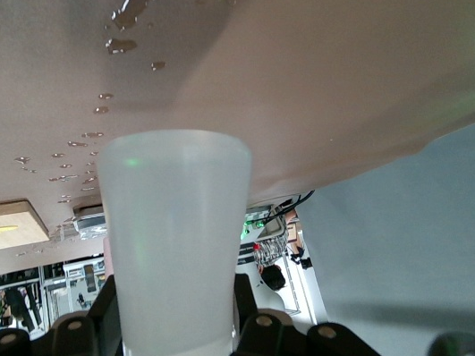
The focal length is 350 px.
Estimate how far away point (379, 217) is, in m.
1.635
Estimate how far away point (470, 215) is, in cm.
126.3
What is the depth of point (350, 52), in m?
0.269
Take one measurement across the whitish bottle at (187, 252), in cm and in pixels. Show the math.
True size ≈ 5.1 cm
Edge pixels: (111, 252), (238, 252)
Apparent size = 238 − 111 = 127 px
